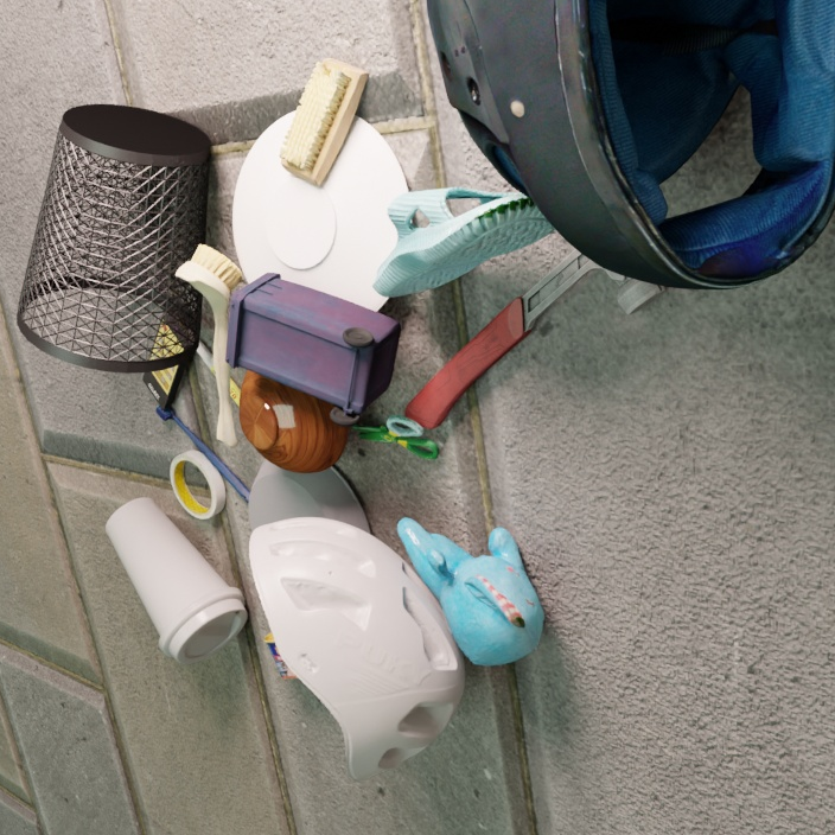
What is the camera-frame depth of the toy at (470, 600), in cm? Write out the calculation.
Opposite edges: (409, 517), (483, 666)
Physical size parallel to the image plane ≈ 16.7 cm
Apparent size = √((483 − 409)² + (666 − 517)²) = 166 px
Focal length ≈ 1090 px
Distance = focal length × physical size / apparent size = 1090 × 16.7 / 166 = 109.7 cm
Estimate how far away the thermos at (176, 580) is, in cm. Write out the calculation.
Opposite edges: (138, 497), (210, 654)
Physical size parallel to the image plane ≈ 23.8 cm
Apparent size = √((210 − 138)² + (654 − 497)²) = 173 px
Distance = focal length × physical size / apparent size = 1090 × 23.8 / 173 = 150.0 cm
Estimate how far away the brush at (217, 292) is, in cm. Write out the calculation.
Opposite edges: (190, 259), (236, 444)
Physical size parallel to the image plane ≈ 21.8 cm
Apparent size = √((236 − 190)² + (444 − 259)²) = 191 px
Distance = focal length × physical size / apparent size = 1090 × 21.8 / 191 = 124.4 cm
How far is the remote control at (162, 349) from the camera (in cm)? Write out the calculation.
Opposite edges: (175, 331), (156, 406)
Physical size parallel to the image plane ≈ 10.0 cm
Apparent size = √((175 − 156)² + (406 − 331)²) = 77 px
Distance = focal length × physical size / apparent size = 1090 × 10.0 / 77 = 141.6 cm
